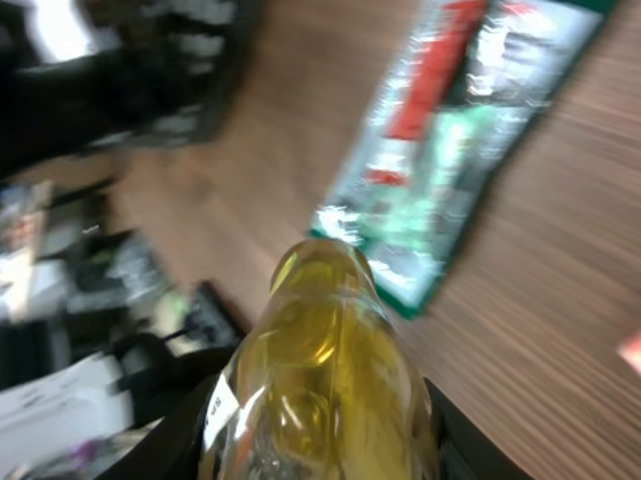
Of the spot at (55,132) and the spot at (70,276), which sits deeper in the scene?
the spot at (70,276)
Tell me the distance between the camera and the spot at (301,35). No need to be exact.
0.48 metres
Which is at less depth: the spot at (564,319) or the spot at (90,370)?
the spot at (564,319)
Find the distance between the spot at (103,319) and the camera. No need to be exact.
2.27 metres
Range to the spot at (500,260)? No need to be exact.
0.32 metres
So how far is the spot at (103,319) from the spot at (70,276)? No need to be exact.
0.28 metres
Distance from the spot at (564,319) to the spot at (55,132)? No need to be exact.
0.35 metres
